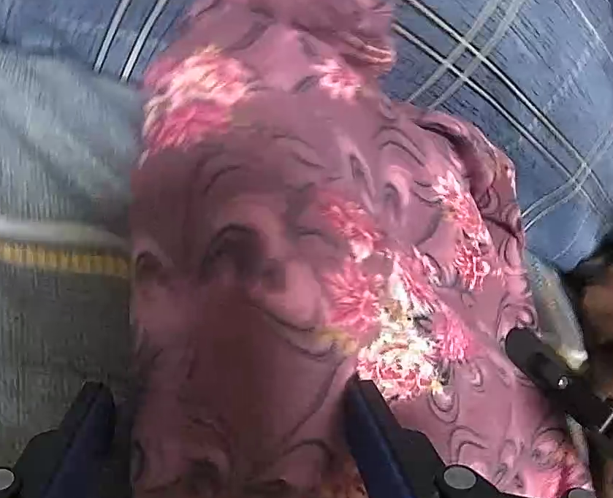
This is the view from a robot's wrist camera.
Is it the surface at (425, 469) or the surface at (416, 33) that's farther from the camera?
the surface at (416, 33)
distance camera the surface at (530, 41)
9.1 in
Need depth of the surface at (546, 86) from the camera.
10.2 in
I'd like the distance from the camera to the surface at (568, 127).
11.3 in
